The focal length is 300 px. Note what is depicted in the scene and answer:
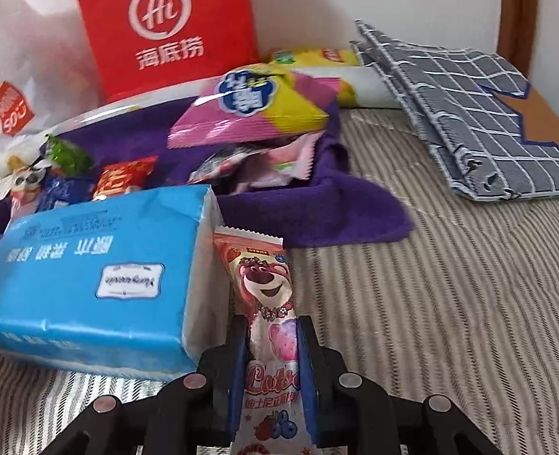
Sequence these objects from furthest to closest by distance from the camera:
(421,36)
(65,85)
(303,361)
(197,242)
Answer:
(421,36)
(65,85)
(197,242)
(303,361)

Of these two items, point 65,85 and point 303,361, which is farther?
point 65,85

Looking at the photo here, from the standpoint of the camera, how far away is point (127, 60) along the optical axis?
1.051ft

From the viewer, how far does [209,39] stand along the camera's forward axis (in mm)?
312

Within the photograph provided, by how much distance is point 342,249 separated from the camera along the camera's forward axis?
17.8 cm

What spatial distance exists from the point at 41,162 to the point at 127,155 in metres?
0.10

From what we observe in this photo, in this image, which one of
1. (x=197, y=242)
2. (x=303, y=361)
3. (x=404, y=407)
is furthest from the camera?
(x=197, y=242)

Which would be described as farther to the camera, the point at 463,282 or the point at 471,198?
the point at 471,198

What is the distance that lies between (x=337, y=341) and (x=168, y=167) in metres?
0.21

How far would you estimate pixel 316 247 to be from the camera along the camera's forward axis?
18.0 cm

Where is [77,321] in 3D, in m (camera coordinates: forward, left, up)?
(0.088, 0.076, -0.034)

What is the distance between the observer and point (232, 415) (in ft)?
0.21

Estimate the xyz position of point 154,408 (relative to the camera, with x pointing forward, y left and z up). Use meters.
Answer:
(0.059, 0.032, -0.045)

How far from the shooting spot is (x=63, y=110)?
33.1 centimetres

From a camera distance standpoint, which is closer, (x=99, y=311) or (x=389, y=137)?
(x=99, y=311)

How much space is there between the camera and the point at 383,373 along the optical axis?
0.12 metres

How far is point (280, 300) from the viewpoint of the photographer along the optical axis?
117 millimetres

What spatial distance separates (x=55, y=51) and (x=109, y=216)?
0.40 m

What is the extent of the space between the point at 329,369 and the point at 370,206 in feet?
0.39

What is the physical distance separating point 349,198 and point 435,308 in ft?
0.26

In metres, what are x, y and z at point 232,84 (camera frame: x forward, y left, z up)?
(0.175, 0.030, 0.094)

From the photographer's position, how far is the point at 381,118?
31.4 cm

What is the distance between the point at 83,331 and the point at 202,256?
56 mm
